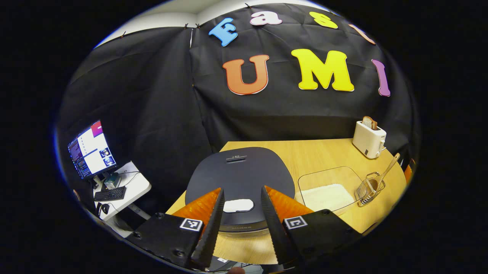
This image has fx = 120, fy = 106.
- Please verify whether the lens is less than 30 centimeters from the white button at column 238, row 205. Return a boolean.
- true
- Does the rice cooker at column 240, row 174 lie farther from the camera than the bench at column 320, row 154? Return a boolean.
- false
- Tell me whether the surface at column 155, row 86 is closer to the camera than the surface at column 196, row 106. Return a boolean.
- true
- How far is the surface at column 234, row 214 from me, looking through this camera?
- 13.7 centimeters
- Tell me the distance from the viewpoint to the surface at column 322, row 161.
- 45.6 centimeters
